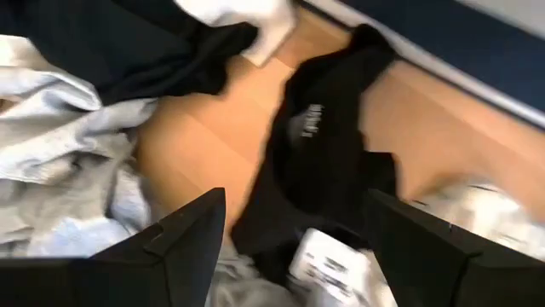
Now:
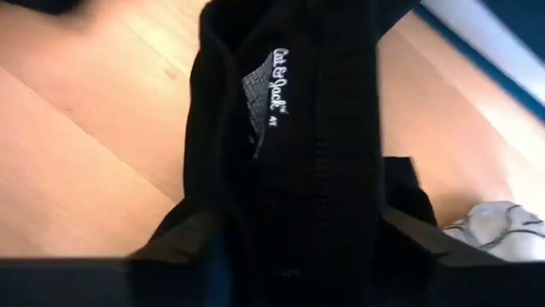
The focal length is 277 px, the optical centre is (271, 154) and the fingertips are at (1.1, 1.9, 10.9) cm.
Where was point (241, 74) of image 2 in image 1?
[292, 115]
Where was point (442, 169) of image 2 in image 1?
[434, 159]
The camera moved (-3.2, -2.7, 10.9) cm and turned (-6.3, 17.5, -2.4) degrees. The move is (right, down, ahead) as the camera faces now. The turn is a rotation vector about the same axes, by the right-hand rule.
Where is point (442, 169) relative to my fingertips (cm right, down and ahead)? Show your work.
In image 1: (434, 159)
Lens distortion: small
Corrected for the turn = (434, 159) rotated by (6.3, -17.5, 2.4) degrees = (335, 134)
Parallax in x = 335 - 442 = -107 px
Pixels from centre = 335 - 271 = 64 px
Depth = (focal length * move right - pixels from centre * move ahead) / parallax = (277 * (-3.2) - 64 * 10.9) / (-107) = (-886.4 - 697.6) / (-107) = -1584 / (-107) = 14.8 cm
Right of the camera = (x - centre x) * depth / focal length = (442 - 271) * 14.8 / 277 = 9.1 cm
Down from the camera = (y - centre y) * depth / focal length = (169 - 154) * 14.8 / 277 = 0.8 cm
From the fingertips = (right, down, depth) - fingertips = (9.1, 0.8, 14.8) - (1.1, 1.9, 10.9) = (8.0, -1.1, 3.9) cm
Is that point where the fingertips would close? no
